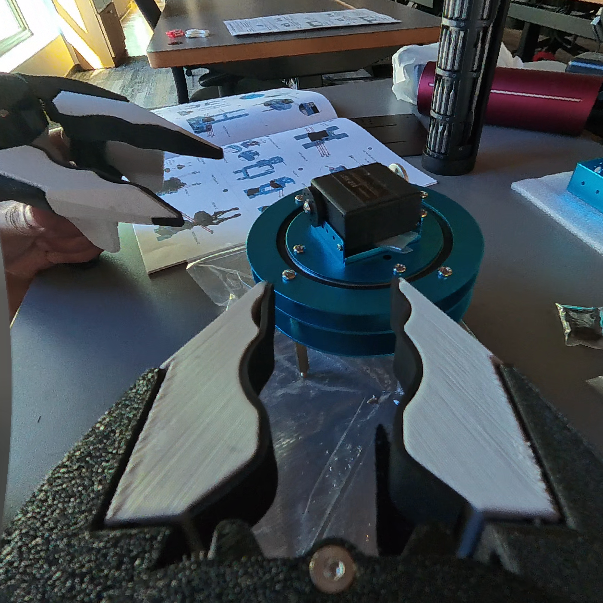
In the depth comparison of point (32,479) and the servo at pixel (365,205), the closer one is the servo at pixel (365,205).
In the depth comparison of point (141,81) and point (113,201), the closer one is point (113,201).
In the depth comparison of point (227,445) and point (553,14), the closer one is point (227,445).
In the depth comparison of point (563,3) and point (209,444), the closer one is point (209,444).
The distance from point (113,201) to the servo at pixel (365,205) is 5 in.
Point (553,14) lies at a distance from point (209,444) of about 82 in.
